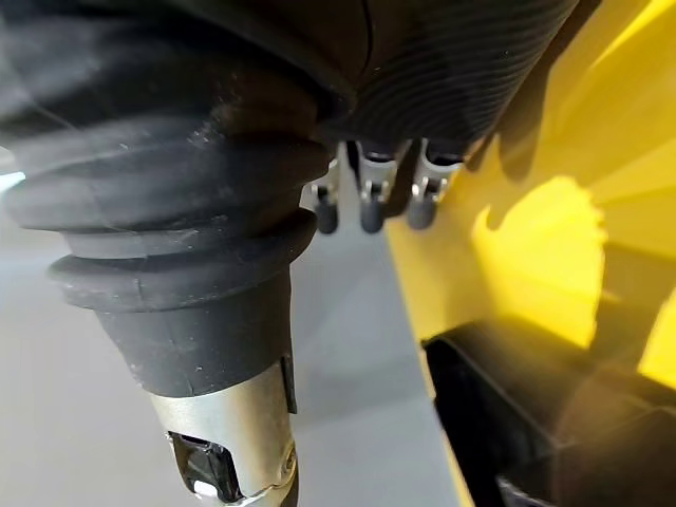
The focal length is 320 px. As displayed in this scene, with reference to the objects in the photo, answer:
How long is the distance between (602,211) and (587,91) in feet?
0.138

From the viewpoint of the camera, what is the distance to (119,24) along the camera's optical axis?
41 mm

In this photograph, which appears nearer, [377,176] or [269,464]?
[269,464]

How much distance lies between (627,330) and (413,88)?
8.4 cm

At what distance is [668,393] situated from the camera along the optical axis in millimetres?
73

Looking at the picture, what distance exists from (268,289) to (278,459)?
54mm

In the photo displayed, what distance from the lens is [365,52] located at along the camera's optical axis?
2.16 inches

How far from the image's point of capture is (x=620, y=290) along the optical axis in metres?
0.087

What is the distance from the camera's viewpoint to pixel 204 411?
0.078m

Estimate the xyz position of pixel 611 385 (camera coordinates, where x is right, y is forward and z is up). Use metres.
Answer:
(0.072, 0.081, -0.030)

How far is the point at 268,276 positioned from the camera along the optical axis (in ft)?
0.217

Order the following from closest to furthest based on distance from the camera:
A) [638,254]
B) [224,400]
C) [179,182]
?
[179,182], [224,400], [638,254]

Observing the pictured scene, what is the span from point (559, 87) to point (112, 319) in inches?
6.20

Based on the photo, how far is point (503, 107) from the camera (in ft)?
0.286

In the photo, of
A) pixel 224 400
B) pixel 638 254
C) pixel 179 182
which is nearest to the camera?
pixel 179 182

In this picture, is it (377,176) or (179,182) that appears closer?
(179,182)

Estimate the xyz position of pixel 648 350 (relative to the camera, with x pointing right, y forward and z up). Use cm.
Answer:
(8.0, 7.9, -2.1)

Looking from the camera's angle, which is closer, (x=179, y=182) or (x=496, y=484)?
(x=179, y=182)

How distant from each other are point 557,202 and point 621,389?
80 mm

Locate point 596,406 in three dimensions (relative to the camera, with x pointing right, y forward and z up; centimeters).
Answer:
(6.5, 7.7, -3.4)

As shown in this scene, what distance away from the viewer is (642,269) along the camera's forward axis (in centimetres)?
10.7

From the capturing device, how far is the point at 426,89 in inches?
2.93

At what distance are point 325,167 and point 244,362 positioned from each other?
1.91 inches
